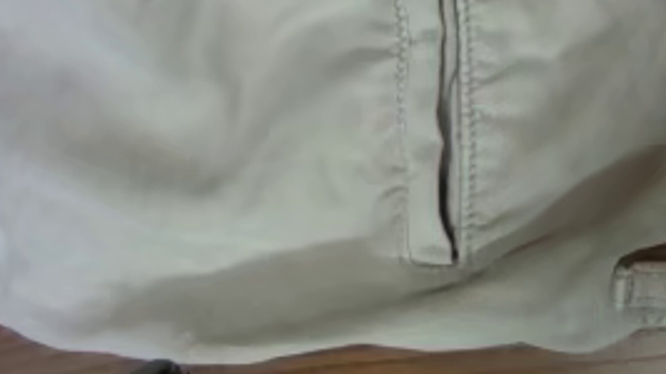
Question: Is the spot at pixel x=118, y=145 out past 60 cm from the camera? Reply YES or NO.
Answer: NO.

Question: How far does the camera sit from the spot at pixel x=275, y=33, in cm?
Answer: 22.1 cm, roughly.

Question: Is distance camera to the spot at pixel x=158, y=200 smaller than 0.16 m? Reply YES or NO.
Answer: NO.

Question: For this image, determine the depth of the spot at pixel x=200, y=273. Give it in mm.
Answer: Its depth is about 244 mm.

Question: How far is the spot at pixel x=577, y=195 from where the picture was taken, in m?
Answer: The camera is 0.178 m from the spot at pixel x=577, y=195.

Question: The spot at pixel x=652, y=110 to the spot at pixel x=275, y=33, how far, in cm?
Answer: I get 10.2 cm.

